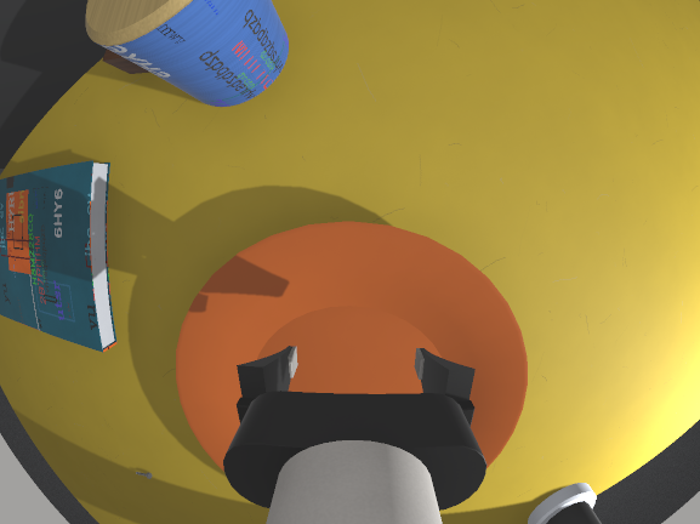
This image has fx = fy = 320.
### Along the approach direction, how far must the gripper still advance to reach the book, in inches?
1.1

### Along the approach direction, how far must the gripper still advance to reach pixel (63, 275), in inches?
1.1

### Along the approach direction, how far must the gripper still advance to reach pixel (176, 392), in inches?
1.8

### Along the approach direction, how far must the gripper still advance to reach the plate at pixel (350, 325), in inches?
1.6

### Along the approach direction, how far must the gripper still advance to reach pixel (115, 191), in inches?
1.9

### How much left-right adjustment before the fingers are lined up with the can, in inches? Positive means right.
-2.5

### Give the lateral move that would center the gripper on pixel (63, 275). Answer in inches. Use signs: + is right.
-9.4

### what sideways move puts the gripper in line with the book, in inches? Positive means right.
-9.9

